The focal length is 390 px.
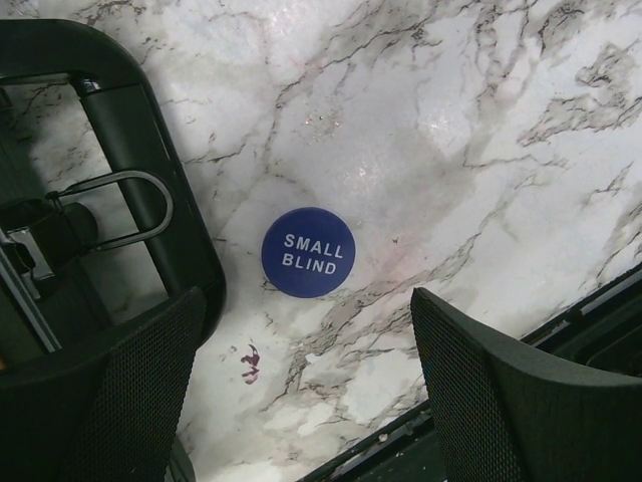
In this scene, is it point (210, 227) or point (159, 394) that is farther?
point (210, 227)

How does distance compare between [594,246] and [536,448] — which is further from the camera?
[594,246]

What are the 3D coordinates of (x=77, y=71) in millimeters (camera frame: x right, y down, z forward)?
(-87, -61, 137)

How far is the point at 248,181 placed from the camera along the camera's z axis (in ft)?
0.61

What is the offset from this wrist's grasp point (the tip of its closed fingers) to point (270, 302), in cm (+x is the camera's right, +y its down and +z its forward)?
(-2.2, 1.1, 5.9)

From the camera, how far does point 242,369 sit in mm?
218

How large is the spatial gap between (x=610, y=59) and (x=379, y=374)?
0.687ft

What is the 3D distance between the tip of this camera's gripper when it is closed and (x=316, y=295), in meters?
0.06

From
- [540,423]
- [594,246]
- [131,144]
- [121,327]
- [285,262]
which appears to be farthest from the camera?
[594,246]

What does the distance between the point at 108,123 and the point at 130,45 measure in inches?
1.49

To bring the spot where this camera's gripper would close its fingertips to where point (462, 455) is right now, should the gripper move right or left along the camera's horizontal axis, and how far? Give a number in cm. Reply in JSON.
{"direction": "right", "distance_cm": 4.1}

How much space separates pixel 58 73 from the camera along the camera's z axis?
13.3cm

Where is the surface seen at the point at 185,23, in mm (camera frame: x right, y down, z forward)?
(-58, -92, 161)

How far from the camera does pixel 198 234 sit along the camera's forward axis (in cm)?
17.5

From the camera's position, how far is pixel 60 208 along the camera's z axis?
0.501 ft

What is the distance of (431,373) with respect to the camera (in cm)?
12.1

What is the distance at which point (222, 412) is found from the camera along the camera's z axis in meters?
0.23

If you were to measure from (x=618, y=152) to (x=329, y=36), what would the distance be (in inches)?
6.80

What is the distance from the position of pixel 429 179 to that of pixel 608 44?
0.11 meters

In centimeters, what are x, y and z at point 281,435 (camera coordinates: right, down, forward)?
(-2.6, 11.5, 23.8)

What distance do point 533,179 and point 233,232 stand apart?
0.16 metres

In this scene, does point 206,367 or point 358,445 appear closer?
point 206,367

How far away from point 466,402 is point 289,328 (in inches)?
5.27

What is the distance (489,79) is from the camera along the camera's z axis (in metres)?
0.19

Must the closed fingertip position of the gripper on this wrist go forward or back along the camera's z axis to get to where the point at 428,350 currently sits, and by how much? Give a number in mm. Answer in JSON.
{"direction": "back", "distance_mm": 24}

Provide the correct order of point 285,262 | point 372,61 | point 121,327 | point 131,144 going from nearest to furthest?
point 121,327 < point 131,144 < point 372,61 < point 285,262

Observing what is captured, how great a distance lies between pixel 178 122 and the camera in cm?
17.2
